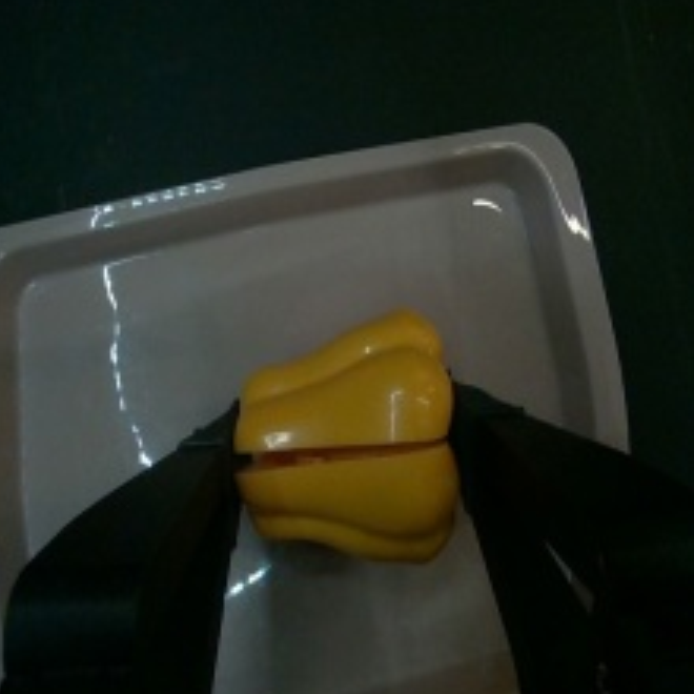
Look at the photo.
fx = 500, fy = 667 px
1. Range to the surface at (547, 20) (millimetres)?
181 mm
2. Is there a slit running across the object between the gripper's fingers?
Yes, a slit runs across the middle of it.
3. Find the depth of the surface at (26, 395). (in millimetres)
164 mm
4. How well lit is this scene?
It is rather dim, with a few bright reflections on the shiny surfaces.
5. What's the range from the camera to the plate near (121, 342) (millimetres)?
167 mm
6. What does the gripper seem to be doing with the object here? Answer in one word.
Grasping
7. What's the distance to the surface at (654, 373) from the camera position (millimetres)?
185 mm
